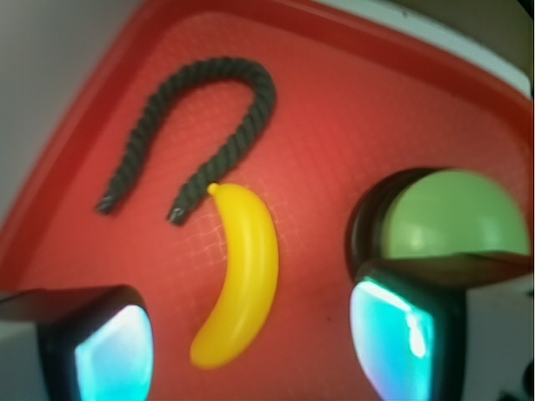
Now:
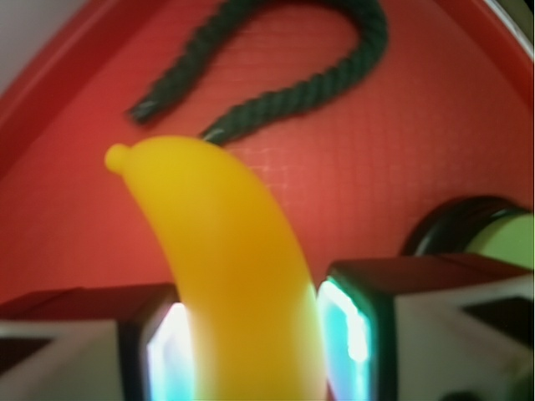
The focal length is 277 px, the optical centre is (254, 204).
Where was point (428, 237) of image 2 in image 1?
[356, 224]
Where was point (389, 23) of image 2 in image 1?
[274, 73]
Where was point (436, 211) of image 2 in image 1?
[360, 201]
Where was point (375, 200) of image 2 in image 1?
[309, 210]
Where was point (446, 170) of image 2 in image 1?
[359, 165]
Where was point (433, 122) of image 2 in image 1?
[334, 133]
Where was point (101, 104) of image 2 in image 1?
[77, 208]
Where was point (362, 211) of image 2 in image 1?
[301, 222]
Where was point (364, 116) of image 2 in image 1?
[277, 149]
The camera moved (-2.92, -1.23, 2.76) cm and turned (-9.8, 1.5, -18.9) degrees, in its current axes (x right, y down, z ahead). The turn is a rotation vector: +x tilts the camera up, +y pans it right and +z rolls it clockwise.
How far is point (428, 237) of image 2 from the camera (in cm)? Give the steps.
In image 1: (356, 224)
Lens distortion: too large to triangulate
Estimated depth ≈ 11.9 cm
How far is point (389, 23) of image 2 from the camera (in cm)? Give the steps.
In image 1: (274, 73)
Lens distortion: too large to triangulate
Estimated depth ≈ 13.3 cm
